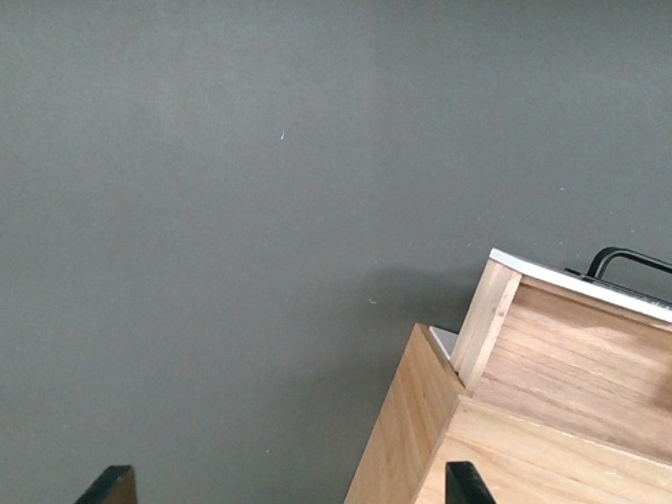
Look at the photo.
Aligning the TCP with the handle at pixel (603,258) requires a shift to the right.
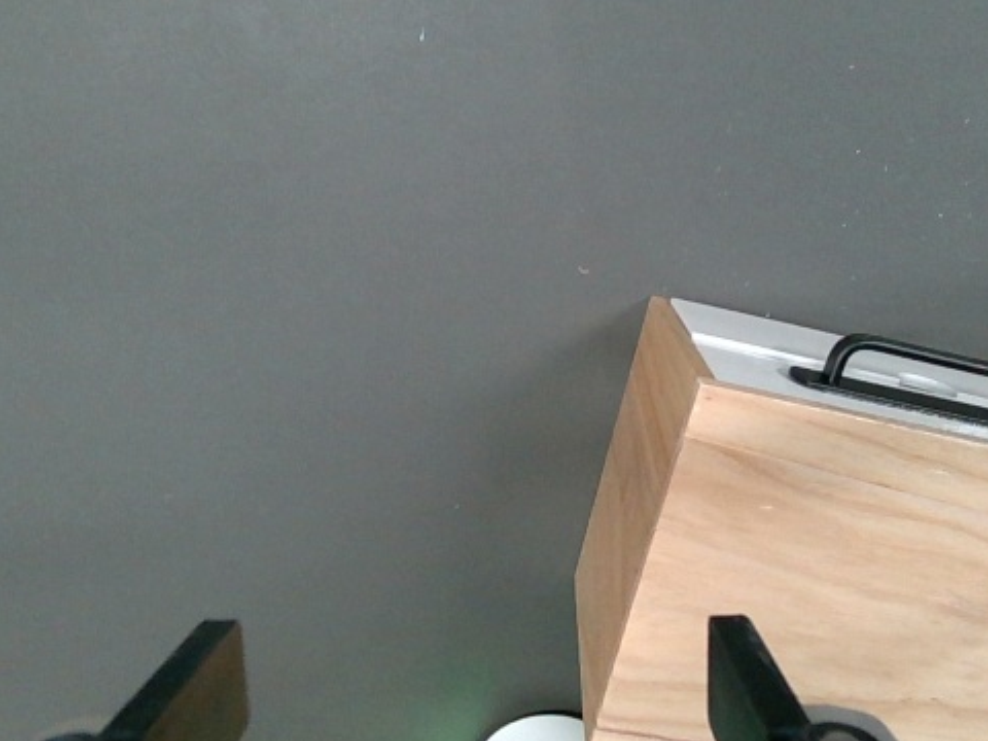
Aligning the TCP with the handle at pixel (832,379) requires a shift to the right.
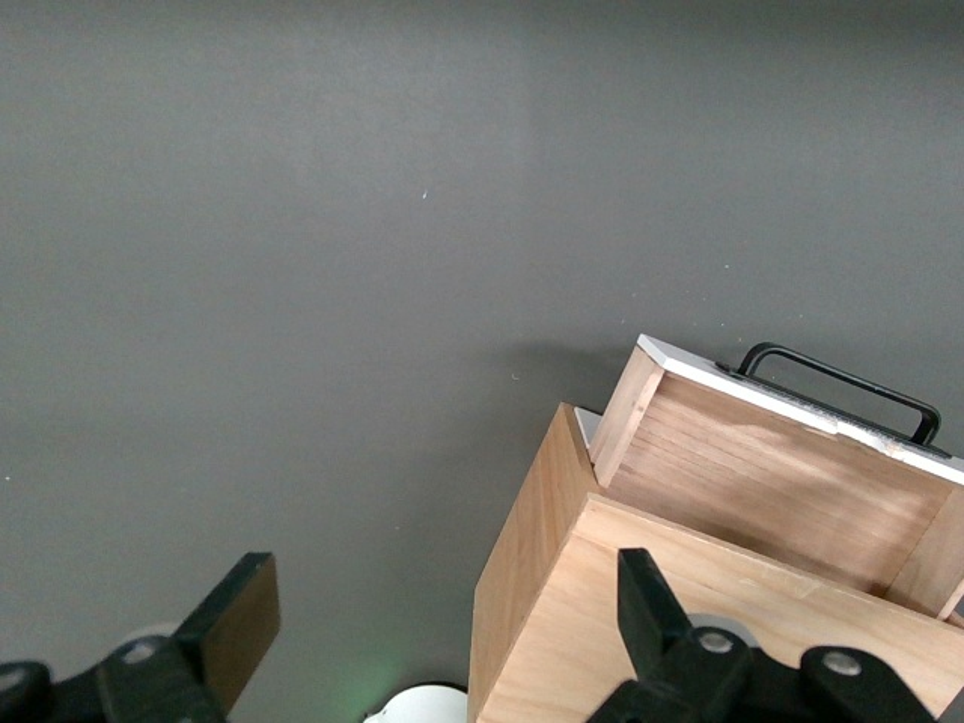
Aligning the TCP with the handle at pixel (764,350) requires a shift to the right.
